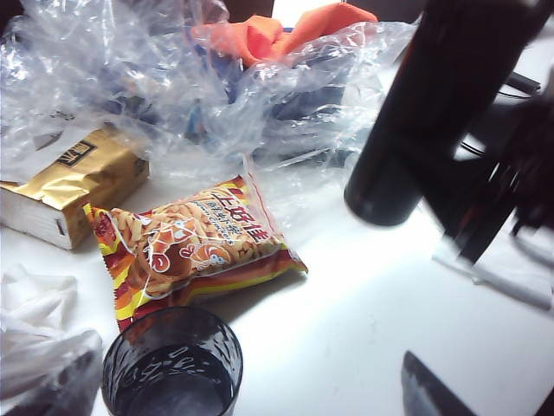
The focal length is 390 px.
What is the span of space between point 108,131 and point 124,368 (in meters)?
0.27

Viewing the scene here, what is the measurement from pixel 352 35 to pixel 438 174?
0.775 feet

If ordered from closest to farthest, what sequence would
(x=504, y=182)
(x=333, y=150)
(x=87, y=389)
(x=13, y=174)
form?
(x=87, y=389) < (x=504, y=182) < (x=13, y=174) < (x=333, y=150)

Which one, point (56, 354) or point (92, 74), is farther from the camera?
point (92, 74)

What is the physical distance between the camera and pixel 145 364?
0.26 meters

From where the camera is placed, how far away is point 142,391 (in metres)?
0.29

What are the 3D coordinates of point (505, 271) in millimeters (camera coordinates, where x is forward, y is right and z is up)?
(460, 257, -73)

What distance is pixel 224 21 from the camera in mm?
463

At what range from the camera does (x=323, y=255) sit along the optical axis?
1.433ft

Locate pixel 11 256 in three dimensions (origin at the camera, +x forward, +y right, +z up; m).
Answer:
(0.365, -0.252, -0.044)

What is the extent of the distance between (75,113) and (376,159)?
11.80 inches

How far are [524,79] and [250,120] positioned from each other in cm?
84.9

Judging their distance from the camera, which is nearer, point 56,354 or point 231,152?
point 56,354

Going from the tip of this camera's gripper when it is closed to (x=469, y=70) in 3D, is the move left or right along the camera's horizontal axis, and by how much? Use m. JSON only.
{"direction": "right", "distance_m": 0.112}

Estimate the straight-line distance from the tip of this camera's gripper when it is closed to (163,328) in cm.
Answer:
17.4

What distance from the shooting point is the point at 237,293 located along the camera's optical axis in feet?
1.24

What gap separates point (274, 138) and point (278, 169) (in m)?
0.04

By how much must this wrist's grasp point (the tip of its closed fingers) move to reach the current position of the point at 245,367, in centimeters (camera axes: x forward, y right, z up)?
(23.2, -2.3, -9.3)

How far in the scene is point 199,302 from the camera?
1.165 ft

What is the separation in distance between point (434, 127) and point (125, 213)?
0.838 ft

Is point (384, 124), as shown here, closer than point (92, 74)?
Yes

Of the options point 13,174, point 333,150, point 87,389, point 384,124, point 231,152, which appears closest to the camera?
point 87,389

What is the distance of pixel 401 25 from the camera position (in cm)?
40.7

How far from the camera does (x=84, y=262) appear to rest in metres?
0.38

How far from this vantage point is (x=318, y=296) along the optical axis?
393 millimetres

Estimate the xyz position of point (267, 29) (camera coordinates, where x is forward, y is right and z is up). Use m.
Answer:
(0.565, -0.025, 0.258)

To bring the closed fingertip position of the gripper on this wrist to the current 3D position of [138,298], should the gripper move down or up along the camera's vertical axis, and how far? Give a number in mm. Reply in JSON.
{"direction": "down", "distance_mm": 30}
